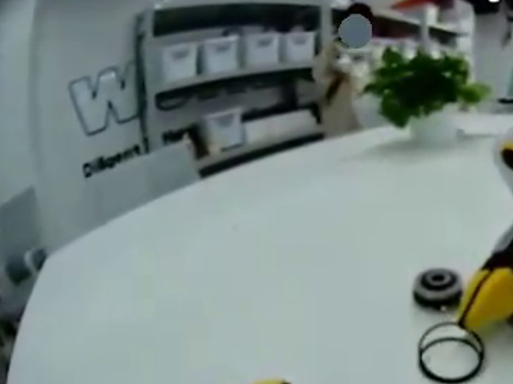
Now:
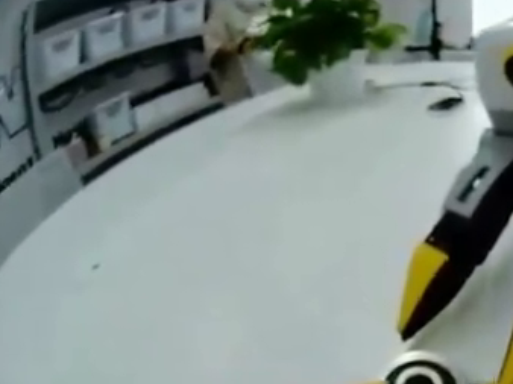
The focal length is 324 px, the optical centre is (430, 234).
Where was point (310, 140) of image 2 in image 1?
[407, 172]
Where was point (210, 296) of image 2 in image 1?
[330, 247]
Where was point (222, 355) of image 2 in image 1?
[335, 272]
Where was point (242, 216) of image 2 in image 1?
[354, 212]
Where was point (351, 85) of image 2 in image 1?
[445, 132]
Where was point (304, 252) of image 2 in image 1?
[394, 233]
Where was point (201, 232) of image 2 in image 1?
[324, 217]
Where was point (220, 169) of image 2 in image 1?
[336, 183]
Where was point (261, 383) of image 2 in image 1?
[356, 283]
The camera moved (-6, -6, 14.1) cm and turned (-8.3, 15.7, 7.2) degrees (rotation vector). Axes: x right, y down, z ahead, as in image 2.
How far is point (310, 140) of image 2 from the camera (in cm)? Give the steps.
In image 1: (407, 172)
Lens distortion: too large to triangulate
Depth by eye: about 46.8 cm
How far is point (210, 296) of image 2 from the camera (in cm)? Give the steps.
In image 1: (330, 247)
Lens distortion: too large to triangulate
Depth by eye: about 19.1 cm
